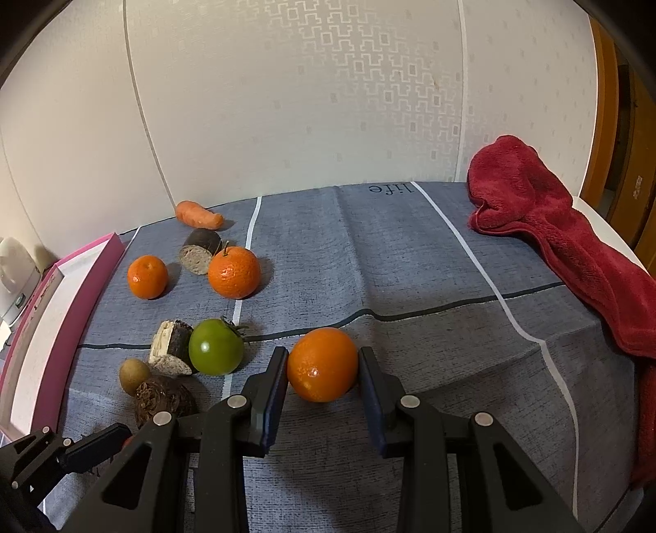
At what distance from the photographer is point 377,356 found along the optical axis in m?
0.13

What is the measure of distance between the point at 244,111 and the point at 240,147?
0.150 feet

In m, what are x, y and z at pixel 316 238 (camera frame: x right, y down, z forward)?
(-0.006, -0.043, 0.224)

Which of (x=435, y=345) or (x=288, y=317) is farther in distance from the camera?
(x=288, y=317)

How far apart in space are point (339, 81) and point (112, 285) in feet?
1.12

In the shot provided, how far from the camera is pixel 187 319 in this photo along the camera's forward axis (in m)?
0.17

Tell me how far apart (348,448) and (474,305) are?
12.5 centimetres

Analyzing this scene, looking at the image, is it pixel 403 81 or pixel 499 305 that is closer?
pixel 499 305

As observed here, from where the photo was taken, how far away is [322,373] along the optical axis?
0.10 m

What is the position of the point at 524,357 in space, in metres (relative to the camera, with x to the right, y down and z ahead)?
(0.120, 0.043, 0.110)

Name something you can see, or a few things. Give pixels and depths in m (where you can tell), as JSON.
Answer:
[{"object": "orange", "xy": [322, 371], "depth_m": 0.102}, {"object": "green tomato", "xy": [215, 346], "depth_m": 0.124}, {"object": "red towel", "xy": [573, 254]}]

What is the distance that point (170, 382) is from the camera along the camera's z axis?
0.386 ft

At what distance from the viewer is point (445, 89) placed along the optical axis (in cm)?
20.8

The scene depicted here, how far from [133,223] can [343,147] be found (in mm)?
326

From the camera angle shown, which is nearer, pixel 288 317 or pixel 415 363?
pixel 415 363

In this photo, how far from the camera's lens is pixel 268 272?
200mm

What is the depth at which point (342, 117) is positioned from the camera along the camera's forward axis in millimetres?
239

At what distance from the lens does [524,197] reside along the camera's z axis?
0.20 meters
